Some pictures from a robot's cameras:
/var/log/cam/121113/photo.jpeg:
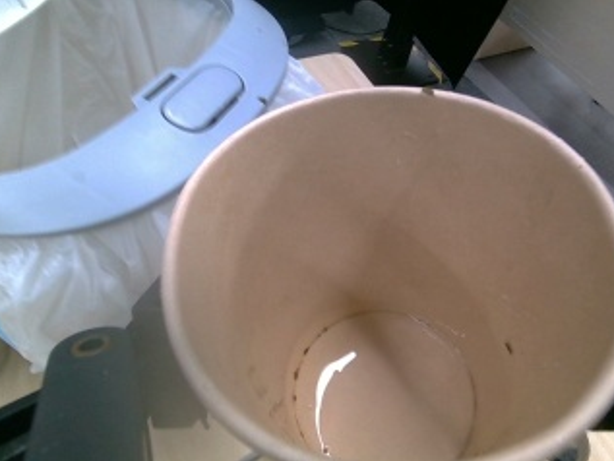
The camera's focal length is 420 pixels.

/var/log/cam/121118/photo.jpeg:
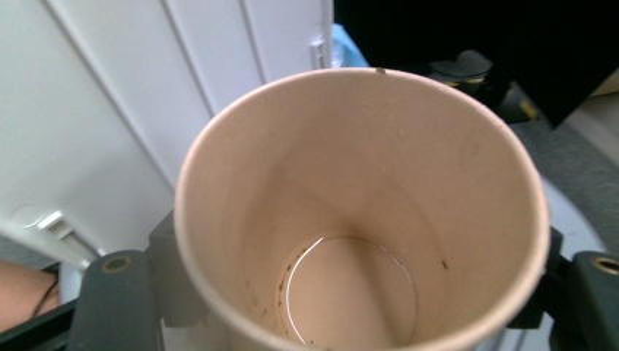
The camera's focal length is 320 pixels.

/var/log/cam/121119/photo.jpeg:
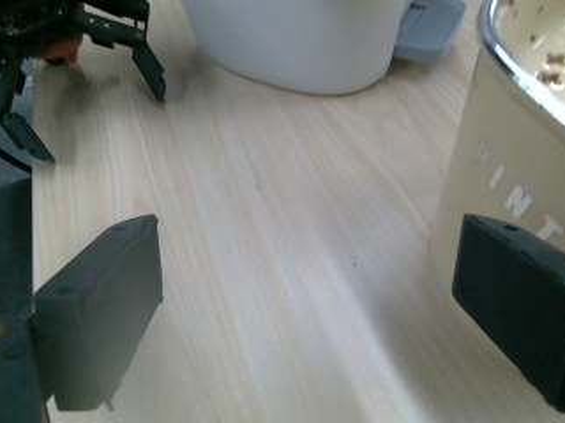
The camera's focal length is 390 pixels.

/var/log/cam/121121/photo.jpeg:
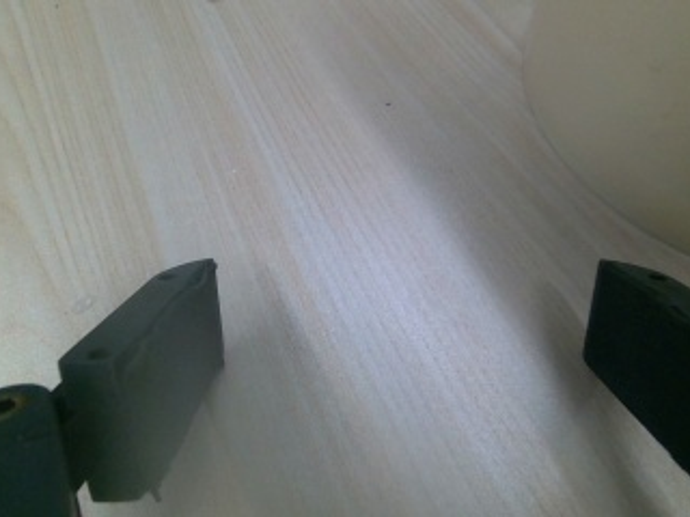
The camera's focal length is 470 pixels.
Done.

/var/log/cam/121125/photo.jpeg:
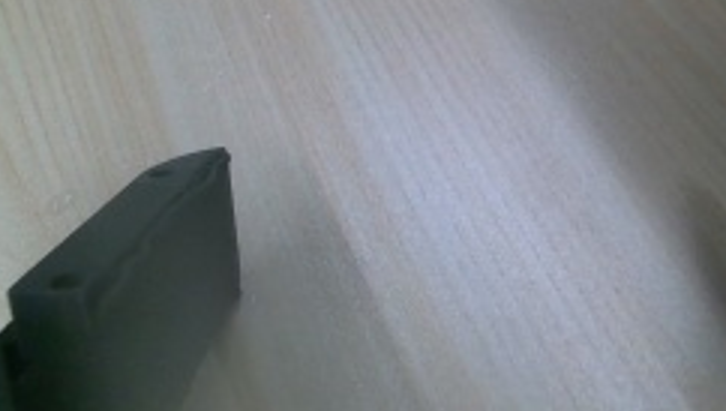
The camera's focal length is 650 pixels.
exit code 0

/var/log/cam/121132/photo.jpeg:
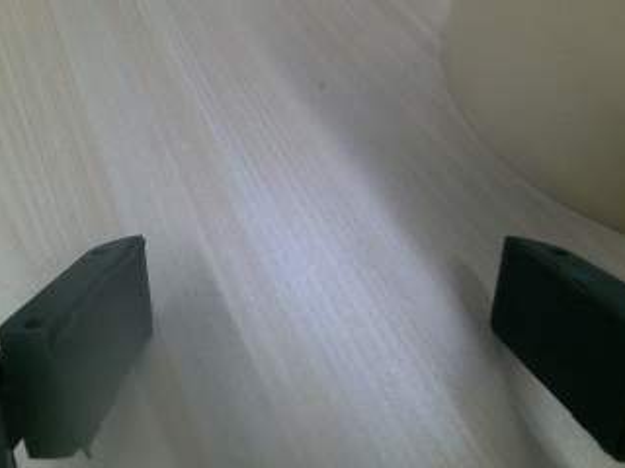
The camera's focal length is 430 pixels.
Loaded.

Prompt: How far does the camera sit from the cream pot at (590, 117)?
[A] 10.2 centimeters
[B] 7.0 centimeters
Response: A

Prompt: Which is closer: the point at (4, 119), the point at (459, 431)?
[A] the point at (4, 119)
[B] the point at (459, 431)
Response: B

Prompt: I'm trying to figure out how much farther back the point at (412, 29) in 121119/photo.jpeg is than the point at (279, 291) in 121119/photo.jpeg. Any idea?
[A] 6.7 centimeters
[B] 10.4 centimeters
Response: A

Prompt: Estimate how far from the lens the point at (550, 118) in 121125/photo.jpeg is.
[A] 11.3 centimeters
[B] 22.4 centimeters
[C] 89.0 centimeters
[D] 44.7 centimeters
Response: A

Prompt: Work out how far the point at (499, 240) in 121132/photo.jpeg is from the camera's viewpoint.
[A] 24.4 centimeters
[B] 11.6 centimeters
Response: B

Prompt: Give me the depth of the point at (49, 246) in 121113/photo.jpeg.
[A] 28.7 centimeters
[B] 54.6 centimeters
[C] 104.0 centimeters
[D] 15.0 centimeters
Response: D

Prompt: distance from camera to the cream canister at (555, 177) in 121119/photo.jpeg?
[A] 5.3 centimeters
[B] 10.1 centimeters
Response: B

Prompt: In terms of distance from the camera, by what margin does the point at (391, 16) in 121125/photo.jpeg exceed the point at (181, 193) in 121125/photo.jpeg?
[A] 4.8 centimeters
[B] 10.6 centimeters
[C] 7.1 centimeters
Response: A

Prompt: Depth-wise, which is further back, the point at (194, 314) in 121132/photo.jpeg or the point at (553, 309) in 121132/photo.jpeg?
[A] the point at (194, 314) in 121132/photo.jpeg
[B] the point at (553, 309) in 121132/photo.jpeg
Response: A

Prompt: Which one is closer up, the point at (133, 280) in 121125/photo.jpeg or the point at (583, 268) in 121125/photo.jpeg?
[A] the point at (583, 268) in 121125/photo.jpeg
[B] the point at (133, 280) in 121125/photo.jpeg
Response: B

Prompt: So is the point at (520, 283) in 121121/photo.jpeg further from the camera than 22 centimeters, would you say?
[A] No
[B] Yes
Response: A

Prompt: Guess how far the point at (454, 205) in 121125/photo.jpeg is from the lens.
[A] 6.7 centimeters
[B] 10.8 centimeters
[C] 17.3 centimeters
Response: B

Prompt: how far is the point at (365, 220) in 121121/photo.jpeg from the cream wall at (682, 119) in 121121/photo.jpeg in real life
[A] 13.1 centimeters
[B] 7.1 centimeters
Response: B

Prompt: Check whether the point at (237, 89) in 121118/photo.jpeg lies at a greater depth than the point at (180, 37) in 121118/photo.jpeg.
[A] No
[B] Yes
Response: B

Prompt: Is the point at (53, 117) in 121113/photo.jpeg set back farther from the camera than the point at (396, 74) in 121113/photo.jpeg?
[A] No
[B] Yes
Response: A

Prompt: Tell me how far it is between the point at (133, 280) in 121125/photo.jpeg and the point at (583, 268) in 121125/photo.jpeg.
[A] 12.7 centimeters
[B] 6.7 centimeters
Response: B

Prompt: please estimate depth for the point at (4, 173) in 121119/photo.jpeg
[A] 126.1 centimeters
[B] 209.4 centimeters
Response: A

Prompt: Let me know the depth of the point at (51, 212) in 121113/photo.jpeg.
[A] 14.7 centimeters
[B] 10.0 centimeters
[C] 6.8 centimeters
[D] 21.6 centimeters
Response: A

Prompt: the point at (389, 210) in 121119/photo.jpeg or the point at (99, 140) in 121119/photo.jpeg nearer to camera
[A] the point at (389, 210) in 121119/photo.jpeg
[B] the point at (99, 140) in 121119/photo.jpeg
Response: A

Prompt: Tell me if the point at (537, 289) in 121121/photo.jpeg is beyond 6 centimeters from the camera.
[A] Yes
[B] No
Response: A

